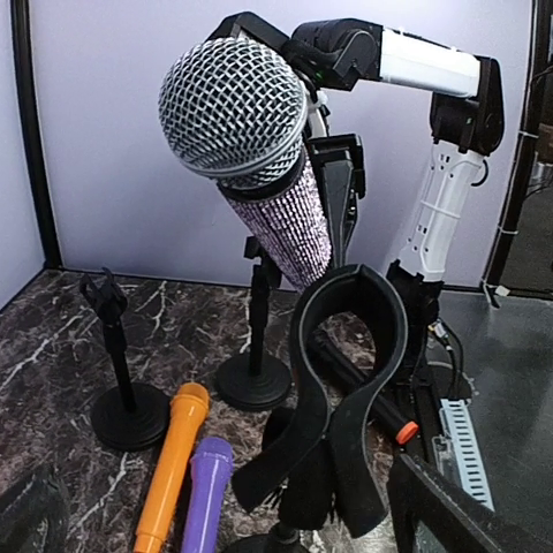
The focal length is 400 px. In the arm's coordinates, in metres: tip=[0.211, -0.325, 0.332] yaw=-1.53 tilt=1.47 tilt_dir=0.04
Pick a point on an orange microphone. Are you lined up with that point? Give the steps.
Orange microphone: at (190, 403)
Spot straight below the gripper: below the picture
Gap right in the picture ~ -0.048 m
Gap up in the picture ~ 0.279 m
Picture right, in the arm's axes = (cos(yaw), sin(yaw)) = (cos(-1.53), sin(-1.53)) = (0.041, -0.999)
Picture up, in the arm's axes = (-sin(yaw), cos(yaw)) = (0.999, 0.041)
Move = gap right * picture right + gap up * picture up = -0.048 * (0.041, -0.999) + 0.279 * (0.999, 0.041) = (0.277, 0.059) m
New position = tip + move = (0.211, -0.325) + (0.277, 0.059) = (0.488, -0.266) m
Distance to move = sqrt(0.277**2 + 0.059**2) = 0.283 m
Lined up (within 0.02 m)? 0.283 >= 0.02, so no
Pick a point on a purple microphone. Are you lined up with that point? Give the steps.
Purple microphone: at (213, 455)
Spot straight below the gripper: below the picture
Gap right in the picture ~ -0.017 m
Gap up in the picture ~ 0.199 m
Picture right, in the arm's axes = (cos(yaw), sin(yaw)) = (cos(-1.53), sin(-1.53)) = (0.041, -0.999)
Picture up, in the arm's axes = (-sin(yaw), cos(yaw)) = (0.999, 0.041)
Move = gap right * picture right + gap up * picture up = -0.017 * (0.041, -0.999) + 0.199 * (0.999, 0.041) = (0.198, 0.025) m
New position = tip + move = (0.211, -0.325) + (0.198, 0.025) = (0.409, -0.300) m
Distance to move = sqrt(0.198**2 + 0.025**2) = 0.200 m
Lined up (within 0.02 m)? 0.200 >= 0.02, so no
